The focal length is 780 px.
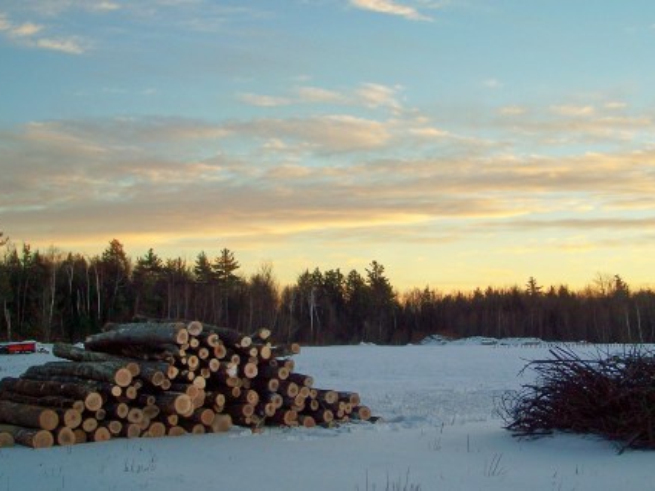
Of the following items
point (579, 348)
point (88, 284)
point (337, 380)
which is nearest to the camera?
point (337, 380)

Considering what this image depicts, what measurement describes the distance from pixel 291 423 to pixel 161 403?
2.67 m

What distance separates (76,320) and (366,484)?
72.2m

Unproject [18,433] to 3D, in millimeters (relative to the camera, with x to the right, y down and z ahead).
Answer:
(-4737, 2892, 12232)

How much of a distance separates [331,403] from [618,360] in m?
5.91

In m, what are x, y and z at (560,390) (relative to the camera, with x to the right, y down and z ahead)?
(3.74, 2.33, 12.38)

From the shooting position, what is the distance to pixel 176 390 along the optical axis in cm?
1400

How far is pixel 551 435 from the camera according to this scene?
1202cm

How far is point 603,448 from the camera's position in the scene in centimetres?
1100

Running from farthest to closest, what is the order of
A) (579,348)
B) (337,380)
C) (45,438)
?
(579,348) → (337,380) → (45,438)

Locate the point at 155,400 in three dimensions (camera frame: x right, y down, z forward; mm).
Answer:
(-2960, 2684, 13626)

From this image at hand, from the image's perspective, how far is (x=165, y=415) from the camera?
13.8 m

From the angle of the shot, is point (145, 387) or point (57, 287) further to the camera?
point (57, 287)

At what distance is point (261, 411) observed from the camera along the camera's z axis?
14889 millimetres

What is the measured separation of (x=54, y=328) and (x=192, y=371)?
2519 inches

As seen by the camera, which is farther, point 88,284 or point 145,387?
point 88,284

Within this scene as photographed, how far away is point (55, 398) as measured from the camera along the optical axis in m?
13.1

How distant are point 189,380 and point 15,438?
314cm

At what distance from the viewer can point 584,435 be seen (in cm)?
1175

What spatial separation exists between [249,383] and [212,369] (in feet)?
2.89

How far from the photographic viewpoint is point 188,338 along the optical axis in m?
14.4

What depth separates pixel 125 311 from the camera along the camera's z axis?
7956 centimetres

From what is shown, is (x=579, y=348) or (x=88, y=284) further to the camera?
(x=88, y=284)
